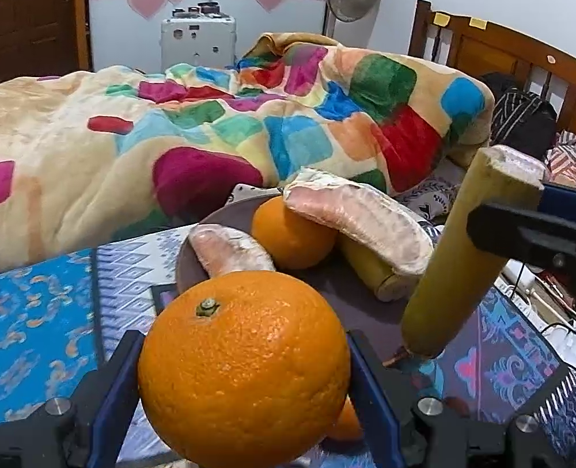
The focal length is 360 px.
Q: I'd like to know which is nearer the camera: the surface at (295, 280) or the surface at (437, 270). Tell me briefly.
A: The surface at (295, 280), by the look of it.
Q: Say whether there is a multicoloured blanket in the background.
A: Yes, there is a multicoloured blanket in the background.
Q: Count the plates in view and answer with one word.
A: One
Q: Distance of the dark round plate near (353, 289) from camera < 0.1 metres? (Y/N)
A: N
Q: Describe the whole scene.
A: A large round orange fruit is in the foreground between dark gripper parts, with a round plate of fruit-like items behind it on a patterned cloth. A long yellowish object stands tilted near another dark gripper part on the right. A bunched-up, multicoloured patterned blanket fills much of the background.
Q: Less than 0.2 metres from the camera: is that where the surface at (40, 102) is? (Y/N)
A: N
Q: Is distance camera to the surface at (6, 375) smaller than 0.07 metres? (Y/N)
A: N
